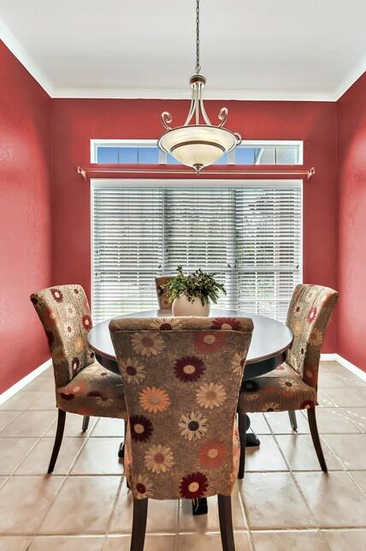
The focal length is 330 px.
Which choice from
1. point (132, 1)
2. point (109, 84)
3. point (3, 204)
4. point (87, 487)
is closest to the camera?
point (87, 487)

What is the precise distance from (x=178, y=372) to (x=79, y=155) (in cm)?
305

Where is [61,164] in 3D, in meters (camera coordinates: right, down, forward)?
(-1.26, -1.15, 3.37)

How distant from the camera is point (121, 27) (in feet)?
7.89

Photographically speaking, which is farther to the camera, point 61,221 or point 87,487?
point 61,221

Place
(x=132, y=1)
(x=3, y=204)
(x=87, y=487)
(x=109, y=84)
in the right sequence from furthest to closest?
(x=109, y=84) → (x=3, y=204) → (x=132, y=1) → (x=87, y=487)

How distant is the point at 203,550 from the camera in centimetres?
131

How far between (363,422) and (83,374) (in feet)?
6.06

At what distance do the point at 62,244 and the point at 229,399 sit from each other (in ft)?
9.44

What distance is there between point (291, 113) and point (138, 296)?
252 cm

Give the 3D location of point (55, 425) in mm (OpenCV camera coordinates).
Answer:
(-848, 988, 2264)

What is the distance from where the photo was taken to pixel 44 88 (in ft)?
10.4

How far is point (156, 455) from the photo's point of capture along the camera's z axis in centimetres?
105

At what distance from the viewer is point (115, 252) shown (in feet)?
11.5

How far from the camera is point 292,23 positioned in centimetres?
233

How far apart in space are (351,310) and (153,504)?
2.47 m

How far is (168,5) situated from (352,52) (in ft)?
5.35

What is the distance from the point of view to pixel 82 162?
3372mm

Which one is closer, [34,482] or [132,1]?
[34,482]

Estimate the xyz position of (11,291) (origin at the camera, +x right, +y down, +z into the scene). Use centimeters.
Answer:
(-137, 12, 268)

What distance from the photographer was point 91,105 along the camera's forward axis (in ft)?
10.9

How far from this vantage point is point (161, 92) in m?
3.27
